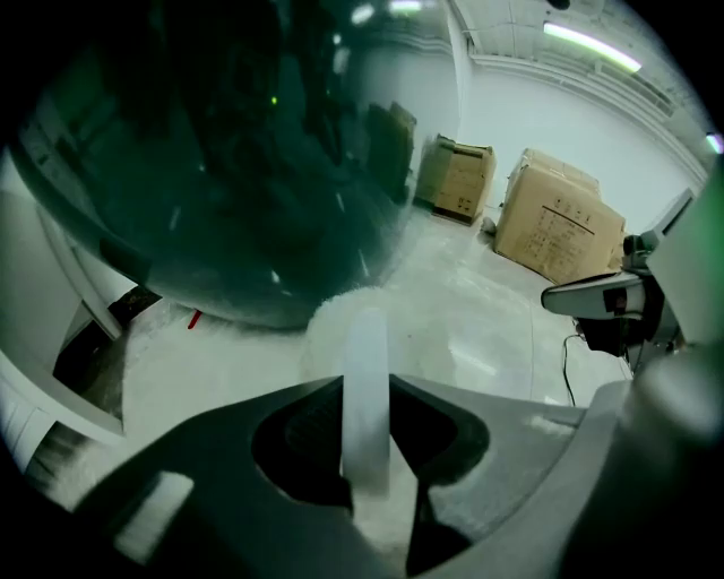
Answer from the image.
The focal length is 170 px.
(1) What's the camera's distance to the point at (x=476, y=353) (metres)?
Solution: Approximately 0.322 metres
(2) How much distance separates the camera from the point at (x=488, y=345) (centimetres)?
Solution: Approximately 33.6 centimetres
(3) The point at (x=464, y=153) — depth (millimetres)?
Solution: Approximately 785 millimetres
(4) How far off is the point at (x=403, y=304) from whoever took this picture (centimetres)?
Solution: Approximately 43.3 centimetres
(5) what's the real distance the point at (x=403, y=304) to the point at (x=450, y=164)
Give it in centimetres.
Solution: Approximately 106.3 centimetres
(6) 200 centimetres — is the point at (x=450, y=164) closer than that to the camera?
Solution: Yes
